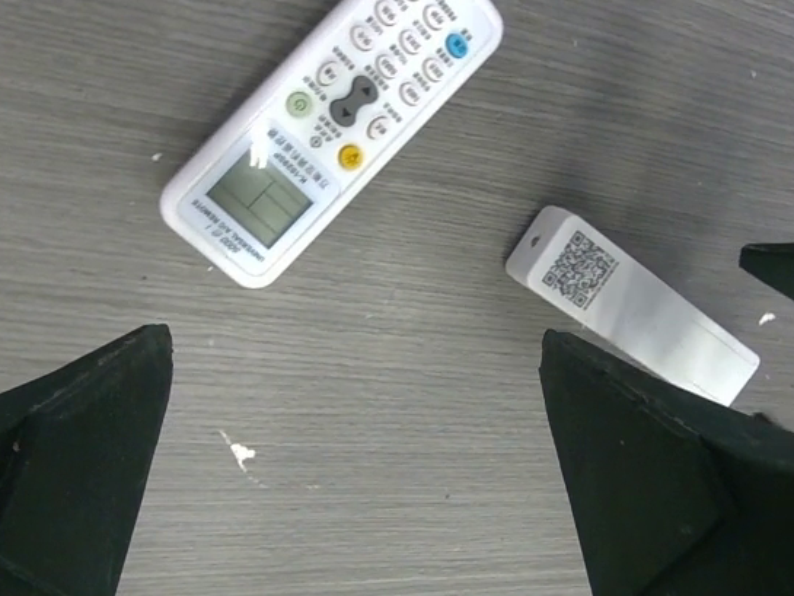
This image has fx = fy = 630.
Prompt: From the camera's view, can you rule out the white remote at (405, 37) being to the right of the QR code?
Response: yes

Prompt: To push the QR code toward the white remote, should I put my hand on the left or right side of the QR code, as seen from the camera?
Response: right

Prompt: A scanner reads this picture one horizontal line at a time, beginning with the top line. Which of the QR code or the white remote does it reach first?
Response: the white remote

